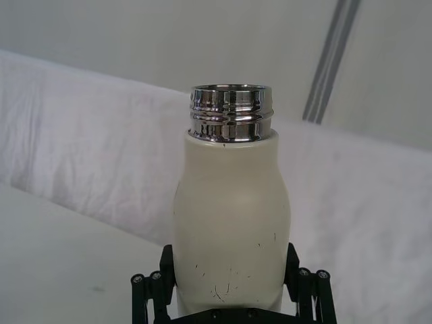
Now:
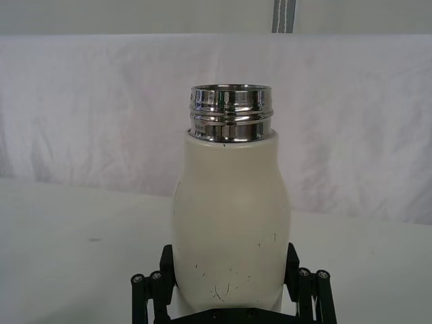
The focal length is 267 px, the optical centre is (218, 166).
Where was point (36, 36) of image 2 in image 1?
[92, 72]
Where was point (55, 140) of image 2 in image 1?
[81, 165]
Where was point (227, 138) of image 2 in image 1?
moved
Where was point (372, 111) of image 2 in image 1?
[389, 215]
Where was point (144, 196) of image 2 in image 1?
[153, 244]
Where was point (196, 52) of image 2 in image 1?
hidden
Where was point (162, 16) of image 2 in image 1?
[206, 71]
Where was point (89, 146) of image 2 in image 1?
[111, 180]
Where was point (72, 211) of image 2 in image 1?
[82, 247]
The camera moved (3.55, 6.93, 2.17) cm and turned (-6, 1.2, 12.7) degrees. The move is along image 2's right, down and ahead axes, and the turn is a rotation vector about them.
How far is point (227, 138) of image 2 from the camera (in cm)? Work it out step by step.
Same point in image 1: it moved, so can't triangulate
Depth ≈ 12.2 cm
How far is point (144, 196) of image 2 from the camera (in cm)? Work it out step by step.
Same point in image 1: (153, 244)
Lens distortion: small
Without the rotation = (153, 244) rotated by (6, -1.2, -12.7) degrees = (164, 228)
Disparity in y = 228 − 196 = 32 px
Pixels from centre = 228 − 166 = 62 px
Depth = (focal length × move down − pixels from centre × move ahead) ÷ disparity = (267 × 6.93 − 62 × 2.17) ÷ 32 = (1850.31 − 134.54) ÷ 32 = 1715.77 ÷ 32 = 53.6 cm
